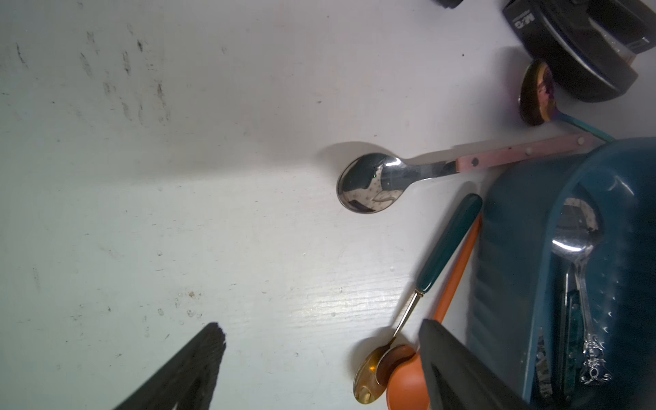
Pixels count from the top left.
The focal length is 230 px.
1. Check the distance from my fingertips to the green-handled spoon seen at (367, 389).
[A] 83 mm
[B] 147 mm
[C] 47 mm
[B]
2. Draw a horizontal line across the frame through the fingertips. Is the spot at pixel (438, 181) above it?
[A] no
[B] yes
[B]
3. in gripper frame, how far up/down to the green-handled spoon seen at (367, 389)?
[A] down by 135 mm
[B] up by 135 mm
[A]
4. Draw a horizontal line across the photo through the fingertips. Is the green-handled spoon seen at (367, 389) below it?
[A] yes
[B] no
[A]
